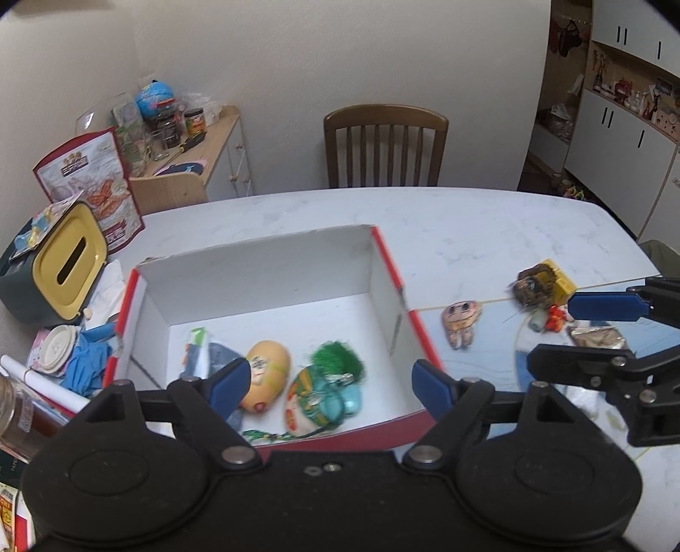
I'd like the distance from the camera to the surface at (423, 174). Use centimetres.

around 115.7 centimetres

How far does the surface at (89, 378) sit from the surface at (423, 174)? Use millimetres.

around 1220 millimetres

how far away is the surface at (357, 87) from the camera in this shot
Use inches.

around 38.4 inches

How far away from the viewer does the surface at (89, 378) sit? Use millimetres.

around 296 millimetres

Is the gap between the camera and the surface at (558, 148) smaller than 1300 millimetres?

no

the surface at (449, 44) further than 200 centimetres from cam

no

